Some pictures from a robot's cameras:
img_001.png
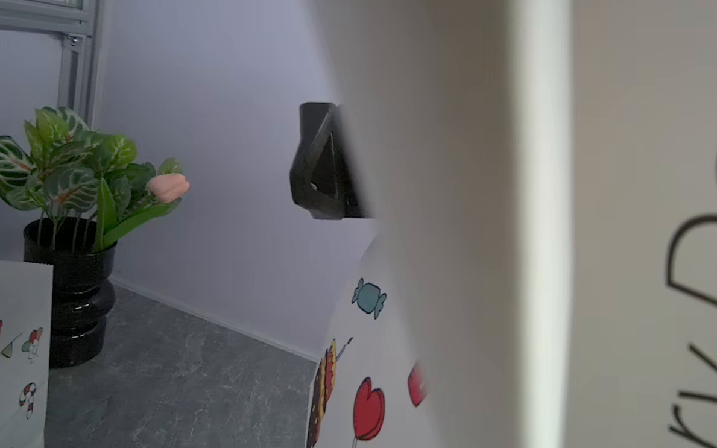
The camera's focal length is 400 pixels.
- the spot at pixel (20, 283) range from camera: 40.7 centimetres
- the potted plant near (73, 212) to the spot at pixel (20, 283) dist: 25.8 centimetres
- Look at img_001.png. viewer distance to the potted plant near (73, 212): 64.1 centimetres
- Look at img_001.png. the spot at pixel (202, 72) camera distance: 75.9 centimetres
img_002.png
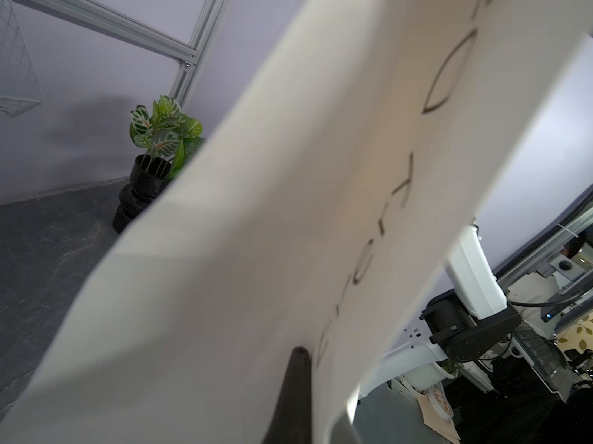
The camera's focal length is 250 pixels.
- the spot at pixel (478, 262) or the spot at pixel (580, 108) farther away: the spot at pixel (580, 108)
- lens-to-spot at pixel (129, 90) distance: 60.8 centimetres
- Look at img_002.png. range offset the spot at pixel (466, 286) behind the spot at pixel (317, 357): 27.8 centimetres
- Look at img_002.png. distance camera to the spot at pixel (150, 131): 52.3 centimetres
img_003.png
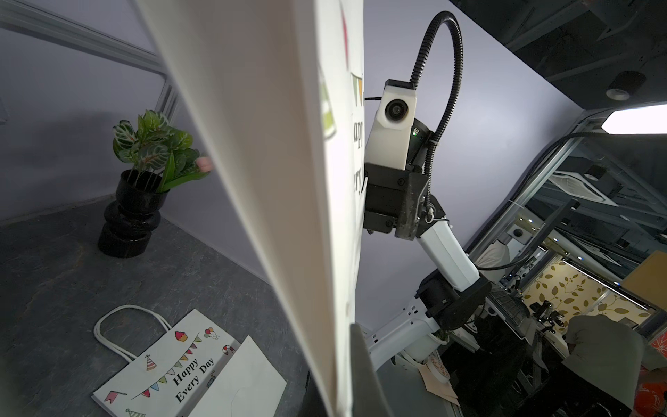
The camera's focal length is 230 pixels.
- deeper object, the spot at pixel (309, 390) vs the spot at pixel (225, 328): the spot at pixel (225, 328)
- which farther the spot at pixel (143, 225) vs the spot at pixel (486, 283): the spot at pixel (143, 225)
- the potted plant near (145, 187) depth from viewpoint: 53.8 centimetres
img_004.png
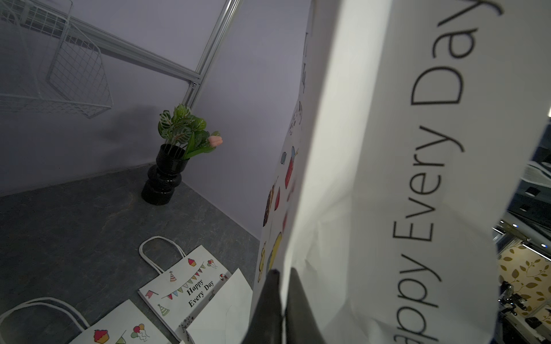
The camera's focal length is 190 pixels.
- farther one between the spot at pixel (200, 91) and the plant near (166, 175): the spot at pixel (200, 91)
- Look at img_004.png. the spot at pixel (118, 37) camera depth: 47.7 centimetres
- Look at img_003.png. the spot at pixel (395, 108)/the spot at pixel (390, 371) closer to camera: the spot at pixel (395, 108)
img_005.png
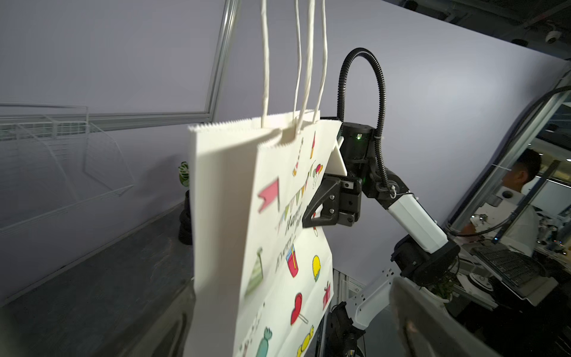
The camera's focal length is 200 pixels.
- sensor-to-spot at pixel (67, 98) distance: 42.4 centimetres
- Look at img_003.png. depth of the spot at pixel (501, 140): 68.6 centimetres
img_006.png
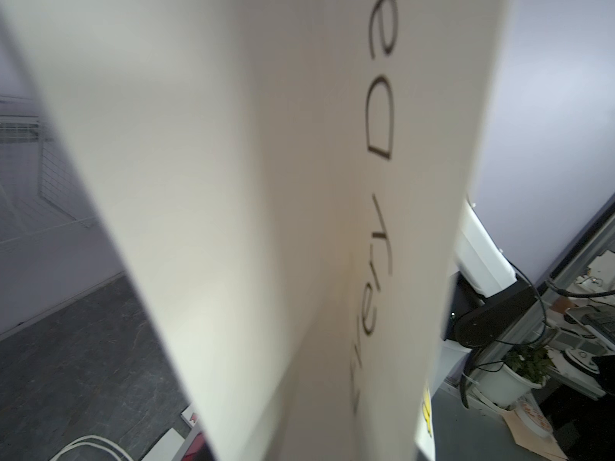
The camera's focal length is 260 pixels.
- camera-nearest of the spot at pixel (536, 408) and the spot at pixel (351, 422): the spot at pixel (351, 422)
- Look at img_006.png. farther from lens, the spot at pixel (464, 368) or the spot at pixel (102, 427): the spot at pixel (464, 368)
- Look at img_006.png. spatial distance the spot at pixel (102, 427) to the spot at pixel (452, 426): 79.4 centimetres
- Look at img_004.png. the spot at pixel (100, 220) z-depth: 50.7 centimetres
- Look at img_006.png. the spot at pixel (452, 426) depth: 69.5 centimetres
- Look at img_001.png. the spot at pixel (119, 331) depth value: 74.9 centimetres
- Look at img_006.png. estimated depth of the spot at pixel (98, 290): 63.9 centimetres
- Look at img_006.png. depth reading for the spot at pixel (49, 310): 55.8 centimetres
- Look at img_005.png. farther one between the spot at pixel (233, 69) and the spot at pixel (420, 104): the spot at pixel (233, 69)
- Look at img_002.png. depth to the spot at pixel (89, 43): 48.0 centimetres
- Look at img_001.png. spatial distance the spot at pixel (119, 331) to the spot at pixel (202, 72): 41.8 centimetres
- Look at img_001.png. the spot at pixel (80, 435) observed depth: 58.1 centimetres
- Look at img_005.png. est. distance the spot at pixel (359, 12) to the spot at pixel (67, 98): 80.2 centimetres
